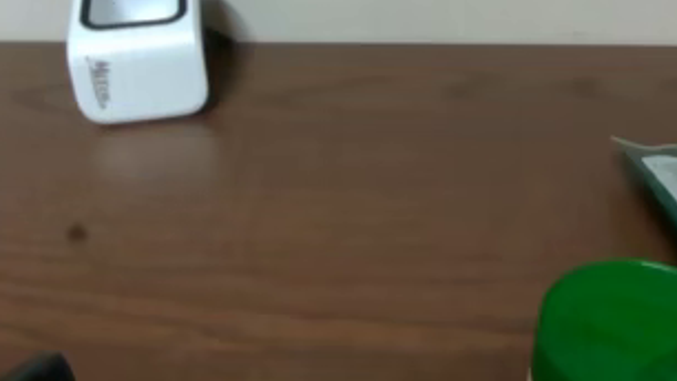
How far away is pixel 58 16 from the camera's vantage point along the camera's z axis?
2.114 feet

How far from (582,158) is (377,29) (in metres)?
0.231

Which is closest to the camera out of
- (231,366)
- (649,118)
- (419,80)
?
(231,366)

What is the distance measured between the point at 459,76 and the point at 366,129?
0.104 metres

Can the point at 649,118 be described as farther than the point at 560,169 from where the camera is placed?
Yes

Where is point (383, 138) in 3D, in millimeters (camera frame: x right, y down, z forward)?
(32, -35, 480)

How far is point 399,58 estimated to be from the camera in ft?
1.910

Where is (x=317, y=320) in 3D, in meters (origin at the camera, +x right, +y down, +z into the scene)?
(-0.009, 0.061, 0.348)

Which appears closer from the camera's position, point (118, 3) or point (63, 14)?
point (118, 3)

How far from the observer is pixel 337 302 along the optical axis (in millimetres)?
356

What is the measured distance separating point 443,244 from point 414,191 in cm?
5.3

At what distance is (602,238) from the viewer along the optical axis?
1.239 feet

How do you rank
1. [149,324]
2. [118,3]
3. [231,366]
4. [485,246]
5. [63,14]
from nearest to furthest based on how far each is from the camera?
[231,366] < [149,324] < [485,246] < [118,3] < [63,14]

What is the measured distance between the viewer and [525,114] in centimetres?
49.5

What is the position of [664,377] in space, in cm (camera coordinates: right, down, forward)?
(9.2, 5.3, 19.6)

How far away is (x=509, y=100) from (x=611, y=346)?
0.328 m

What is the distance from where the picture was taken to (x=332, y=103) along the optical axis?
1.729ft

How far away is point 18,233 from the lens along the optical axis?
42.4cm

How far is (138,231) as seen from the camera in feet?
1.367

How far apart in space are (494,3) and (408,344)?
1.125ft

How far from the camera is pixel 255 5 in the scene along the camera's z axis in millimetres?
608

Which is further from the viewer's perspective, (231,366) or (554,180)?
(554,180)

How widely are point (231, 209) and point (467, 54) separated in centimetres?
26.0
